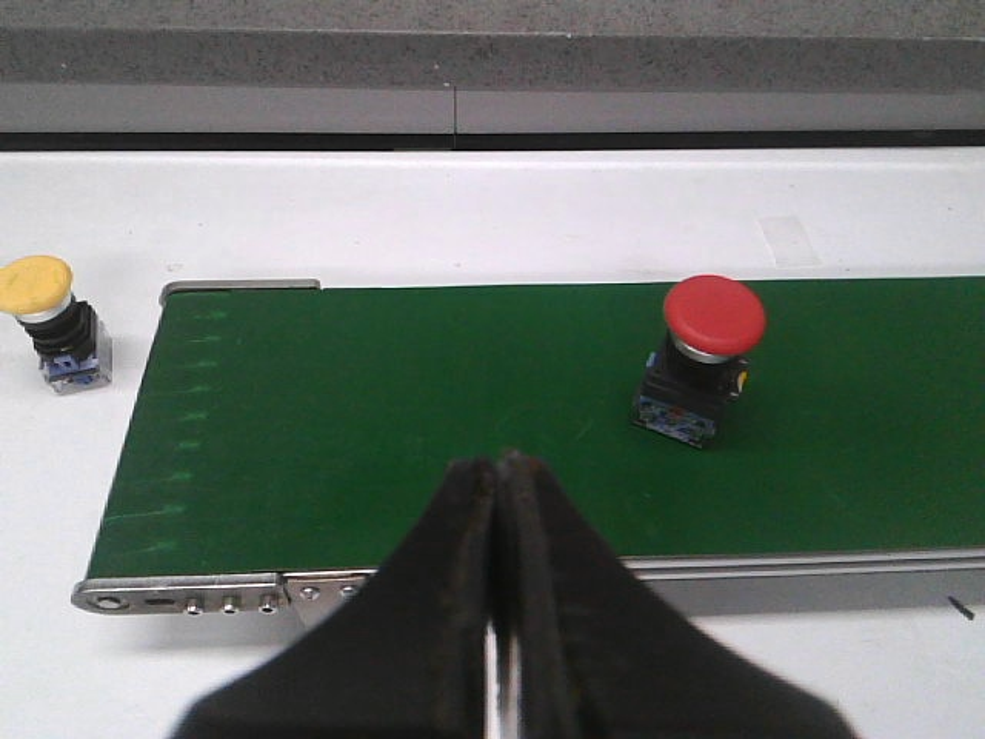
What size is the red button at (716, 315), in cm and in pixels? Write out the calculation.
True size ~ 3.8 cm
Edges: (665, 315), (764, 315)
Size in pixels = 764 - 665 = 99 px
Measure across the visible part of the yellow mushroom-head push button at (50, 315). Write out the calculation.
True size ~ 7.8 cm
Edges: (19, 261), (92, 387)
Size in pixels = sqrt((92 - 19)**2 + (387 - 261)**2) = 146 px
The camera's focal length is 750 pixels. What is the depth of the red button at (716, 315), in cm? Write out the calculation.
Depth = focal length * true size / size in pixels = 750 * 3.8 / 99 = 28.8 cm
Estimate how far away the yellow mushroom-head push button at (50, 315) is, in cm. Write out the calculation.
Depth = focal length * true size / size in pixels = 750 * 7.8 / 146 = 40.1 cm
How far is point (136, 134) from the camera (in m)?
0.55
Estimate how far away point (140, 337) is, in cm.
44.7
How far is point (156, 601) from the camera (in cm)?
29.5
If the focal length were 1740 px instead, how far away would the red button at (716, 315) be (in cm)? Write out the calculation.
Depth = focal length * true size / size in pixels = 1740 * 3.8 / 99 = 66.8 cm
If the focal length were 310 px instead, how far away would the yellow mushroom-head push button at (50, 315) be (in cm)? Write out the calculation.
Depth = focal length * true size / size in pixels = 310 * 7.8 / 146 = 16.6 cm
